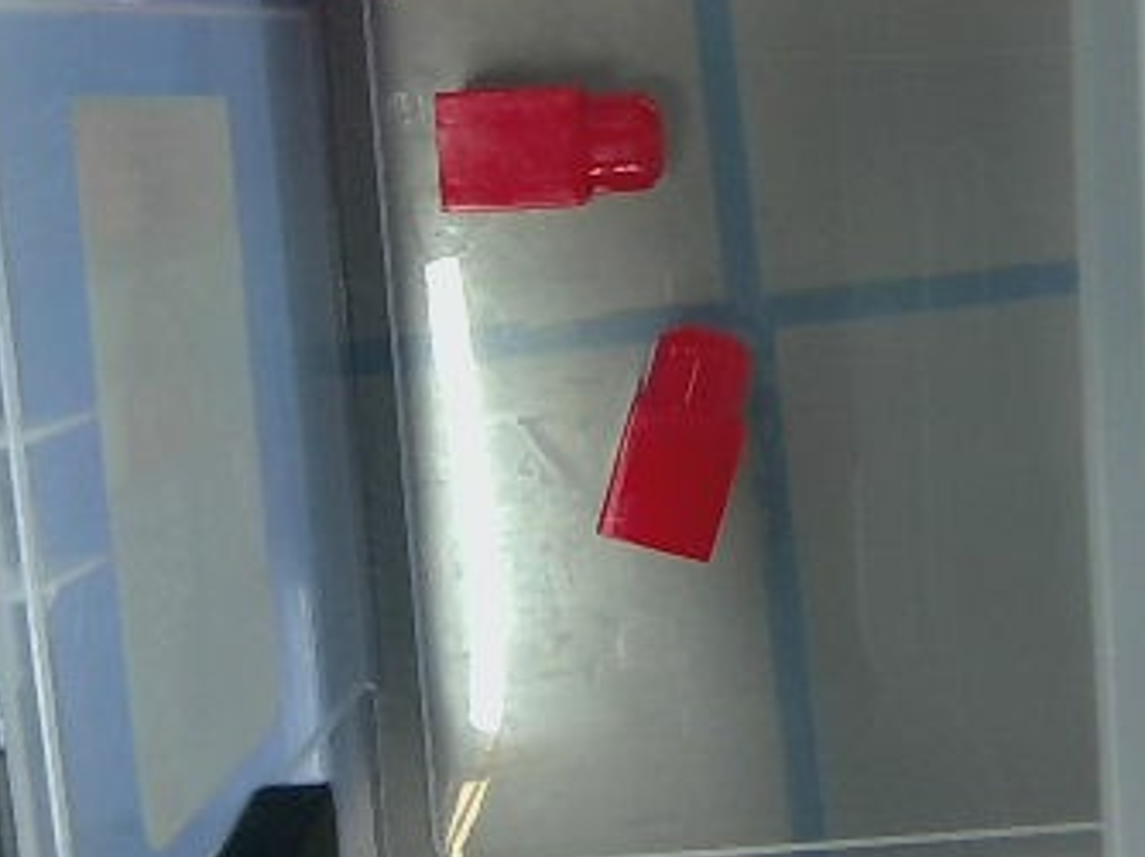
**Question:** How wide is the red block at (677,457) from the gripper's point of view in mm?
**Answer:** 29 mm.

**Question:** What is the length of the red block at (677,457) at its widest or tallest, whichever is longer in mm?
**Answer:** 58 mm.

